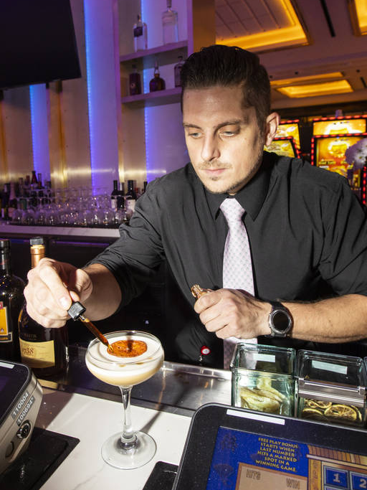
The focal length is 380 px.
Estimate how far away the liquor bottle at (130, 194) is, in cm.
331.1
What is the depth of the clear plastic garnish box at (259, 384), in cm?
77.8
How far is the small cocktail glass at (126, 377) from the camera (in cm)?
79.6
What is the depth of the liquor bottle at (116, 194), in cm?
350.4
